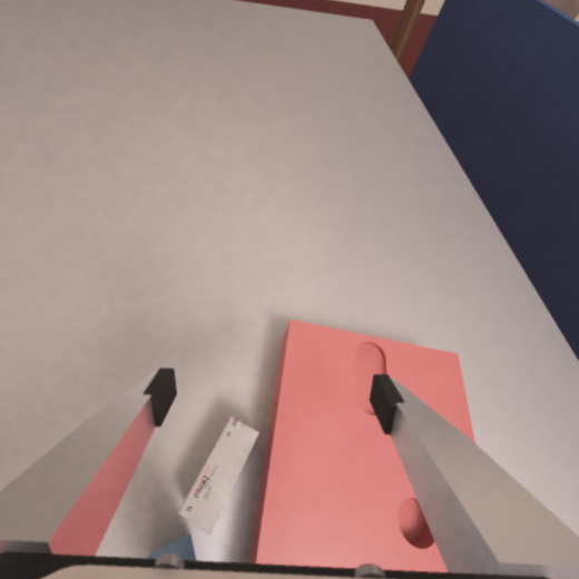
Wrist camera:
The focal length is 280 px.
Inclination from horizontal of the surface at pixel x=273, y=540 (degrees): 0°
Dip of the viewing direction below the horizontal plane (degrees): 56°
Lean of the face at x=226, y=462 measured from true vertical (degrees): 90°
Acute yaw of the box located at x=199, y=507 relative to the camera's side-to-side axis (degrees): 65°
